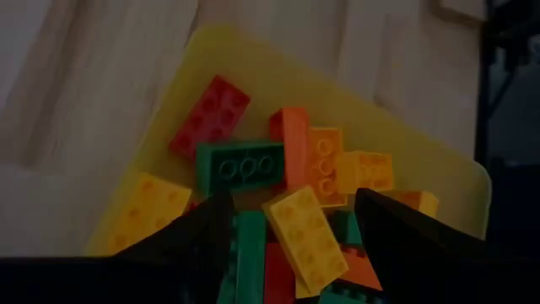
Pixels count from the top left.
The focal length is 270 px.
fingers to the yellow tray located at (x=406, y=127) forward along the approach axis - 18.3 centimeters
L/R offset from the fingertips to the yellow tray located at (x=406, y=127) - right by 13.1 centimeters
